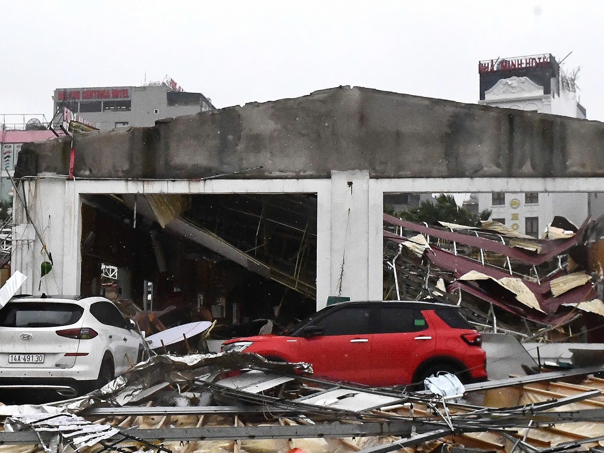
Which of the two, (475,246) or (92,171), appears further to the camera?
(475,246)

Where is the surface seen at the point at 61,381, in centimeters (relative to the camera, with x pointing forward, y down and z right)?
(1158, 211, -327)

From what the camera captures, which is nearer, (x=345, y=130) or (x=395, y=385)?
(x=395, y=385)

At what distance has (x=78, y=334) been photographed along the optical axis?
11729 millimetres

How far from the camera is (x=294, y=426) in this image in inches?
316

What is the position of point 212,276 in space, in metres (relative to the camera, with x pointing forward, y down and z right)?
(24.65, 1.46, -2.58)

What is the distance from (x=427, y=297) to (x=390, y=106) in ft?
15.1

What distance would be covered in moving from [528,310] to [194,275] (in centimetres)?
984

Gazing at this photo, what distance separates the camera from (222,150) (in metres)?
17.4

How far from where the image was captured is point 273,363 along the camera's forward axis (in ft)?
34.3

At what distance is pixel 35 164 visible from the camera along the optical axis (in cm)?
1750

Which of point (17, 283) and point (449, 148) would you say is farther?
point (449, 148)

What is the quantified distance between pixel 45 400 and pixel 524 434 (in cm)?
658

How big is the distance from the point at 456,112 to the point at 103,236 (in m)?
8.54

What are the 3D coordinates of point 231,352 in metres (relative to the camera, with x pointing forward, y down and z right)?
(10.38, 1.53, -0.86)

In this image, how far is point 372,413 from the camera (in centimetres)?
903

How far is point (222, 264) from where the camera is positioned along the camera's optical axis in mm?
24183

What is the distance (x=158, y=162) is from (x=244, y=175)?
5.90 ft

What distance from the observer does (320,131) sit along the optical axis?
17275 mm

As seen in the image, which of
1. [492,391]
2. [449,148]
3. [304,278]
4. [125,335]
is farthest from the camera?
[304,278]

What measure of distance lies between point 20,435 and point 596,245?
16.3 metres

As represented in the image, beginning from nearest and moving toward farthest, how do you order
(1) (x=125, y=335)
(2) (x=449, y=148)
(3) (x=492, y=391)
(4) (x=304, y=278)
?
(3) (x=492, y=391)
(1) (x=125, y=335)
(2) (x=449, y=148)
(4) (x=304, y=278)

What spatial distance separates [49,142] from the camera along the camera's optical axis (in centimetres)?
1744
